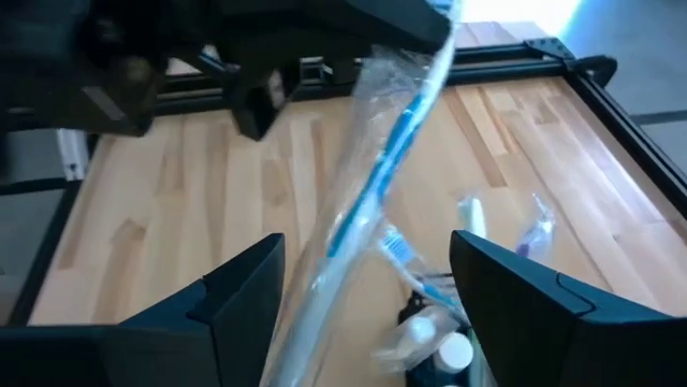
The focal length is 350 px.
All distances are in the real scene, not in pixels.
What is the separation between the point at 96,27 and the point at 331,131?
39.3 centimetres

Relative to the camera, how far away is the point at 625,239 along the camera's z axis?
15.20 inches

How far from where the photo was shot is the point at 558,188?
1.405ft

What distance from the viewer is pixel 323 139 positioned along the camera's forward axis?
0.483 metres

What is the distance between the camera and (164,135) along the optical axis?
491 millimetres

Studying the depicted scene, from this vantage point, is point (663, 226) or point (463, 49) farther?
point (463, 49)

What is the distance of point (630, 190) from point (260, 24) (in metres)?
0.491

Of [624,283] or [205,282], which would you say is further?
[624,283]

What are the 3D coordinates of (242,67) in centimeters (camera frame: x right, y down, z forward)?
(-4.2, -5.2, 14.7)

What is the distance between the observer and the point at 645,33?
2.042 m

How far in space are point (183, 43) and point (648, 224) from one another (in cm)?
49.9

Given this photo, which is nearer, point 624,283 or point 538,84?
point 624,283

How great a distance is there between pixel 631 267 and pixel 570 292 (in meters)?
0.402

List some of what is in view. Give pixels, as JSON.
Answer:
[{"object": "clear plastic wrap", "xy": [370, 183]}]

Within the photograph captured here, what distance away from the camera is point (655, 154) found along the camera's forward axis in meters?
0.441

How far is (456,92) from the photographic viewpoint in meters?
0.537

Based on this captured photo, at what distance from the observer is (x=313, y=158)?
1.517 feet

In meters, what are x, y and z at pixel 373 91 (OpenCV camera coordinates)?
(0.012, -0.037, 0.132)
